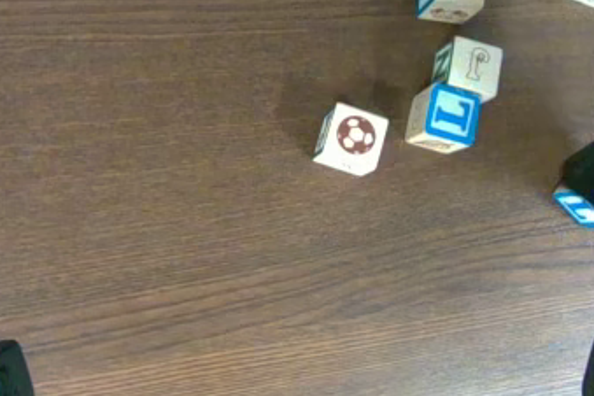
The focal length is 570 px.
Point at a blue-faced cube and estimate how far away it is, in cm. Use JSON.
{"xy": [444, 114], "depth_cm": 31.8}
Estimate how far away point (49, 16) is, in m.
0.314
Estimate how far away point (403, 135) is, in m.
0.345
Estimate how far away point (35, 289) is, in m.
0.294
